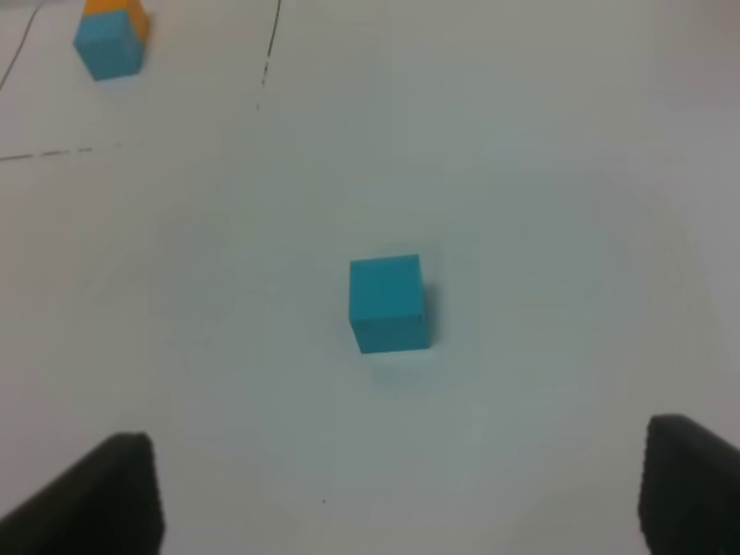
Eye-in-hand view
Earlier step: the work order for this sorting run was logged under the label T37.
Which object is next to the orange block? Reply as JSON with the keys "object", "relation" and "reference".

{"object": "blue block", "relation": "next to", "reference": "orange block"}

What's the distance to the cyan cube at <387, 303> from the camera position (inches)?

15.2

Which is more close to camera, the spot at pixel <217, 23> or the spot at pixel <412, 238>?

spot at pixel <412, 238>

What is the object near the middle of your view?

It is a teal-blue cube.

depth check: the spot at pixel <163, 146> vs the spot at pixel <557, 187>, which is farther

spot at pixel <163, 146>

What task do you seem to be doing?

I seem to be reaching down with an open gripper to pick up a block from the table.

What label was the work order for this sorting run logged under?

The work order was logged under the label T37.

